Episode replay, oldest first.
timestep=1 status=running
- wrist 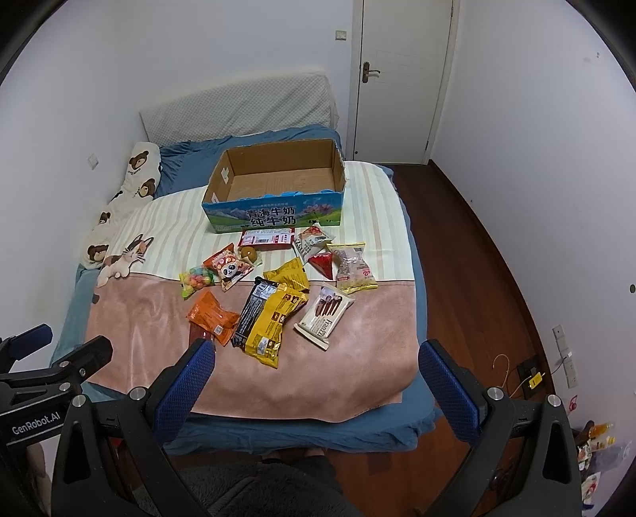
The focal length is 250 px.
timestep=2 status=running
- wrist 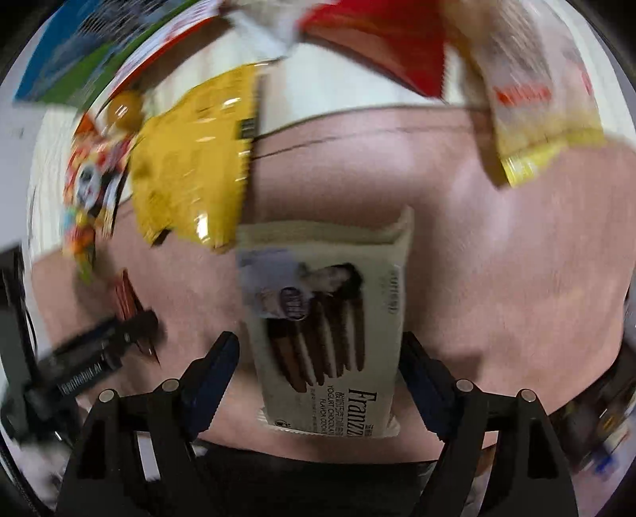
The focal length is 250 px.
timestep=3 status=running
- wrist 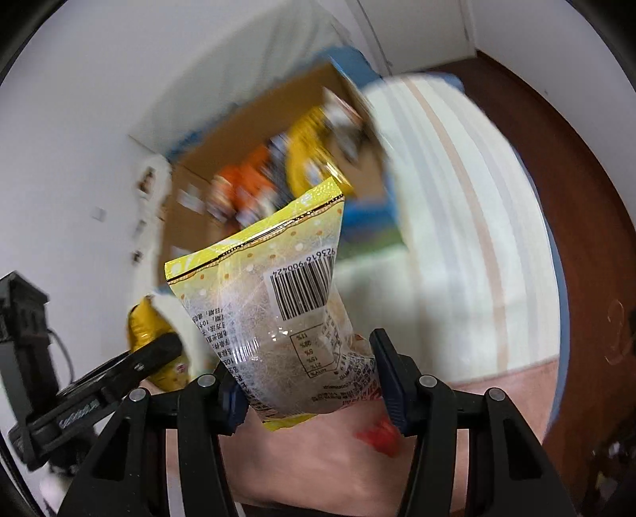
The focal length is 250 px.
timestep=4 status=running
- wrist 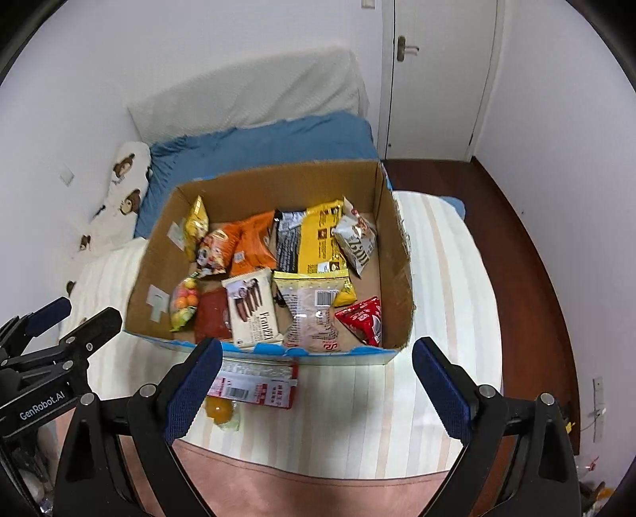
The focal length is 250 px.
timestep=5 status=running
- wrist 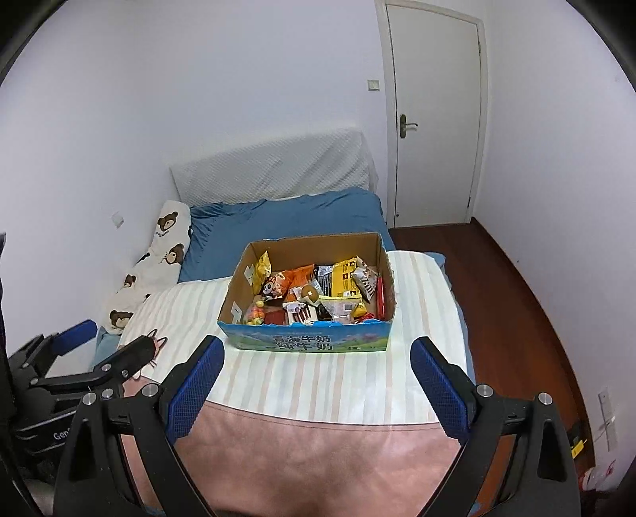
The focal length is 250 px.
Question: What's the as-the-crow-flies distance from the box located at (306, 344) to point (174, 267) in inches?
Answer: Around 44.8 inches.

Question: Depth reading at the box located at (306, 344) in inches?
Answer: Around 17.9 inches.

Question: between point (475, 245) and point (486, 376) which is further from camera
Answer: Point (475, 245).

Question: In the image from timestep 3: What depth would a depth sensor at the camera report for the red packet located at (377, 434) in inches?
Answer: Around 8.3 inches.

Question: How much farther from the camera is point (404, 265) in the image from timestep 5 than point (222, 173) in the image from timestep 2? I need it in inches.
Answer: 21.0 inches.

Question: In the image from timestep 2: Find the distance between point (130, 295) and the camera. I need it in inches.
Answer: Around 6.2 inches.

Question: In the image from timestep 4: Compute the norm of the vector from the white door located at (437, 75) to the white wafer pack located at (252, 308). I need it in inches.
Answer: Around 70.5 inches.

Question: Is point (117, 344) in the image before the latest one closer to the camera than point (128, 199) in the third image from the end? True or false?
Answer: True.

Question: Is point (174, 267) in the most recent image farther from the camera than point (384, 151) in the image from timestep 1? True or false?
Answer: False.

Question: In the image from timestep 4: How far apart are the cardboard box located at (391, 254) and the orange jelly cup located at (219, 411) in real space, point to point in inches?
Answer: Around 11.3 inches.

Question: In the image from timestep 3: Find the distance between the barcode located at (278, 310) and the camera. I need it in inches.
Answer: Around 3.0 inches.

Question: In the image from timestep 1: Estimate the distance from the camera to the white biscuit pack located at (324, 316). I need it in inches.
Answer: Around 21.2 inches.

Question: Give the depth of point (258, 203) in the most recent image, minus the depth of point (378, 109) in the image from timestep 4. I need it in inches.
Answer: 13.7 inches.

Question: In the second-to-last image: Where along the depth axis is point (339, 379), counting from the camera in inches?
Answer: Around 10.6 inches.

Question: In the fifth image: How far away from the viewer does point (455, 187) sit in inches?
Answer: Around 72.6 inches.

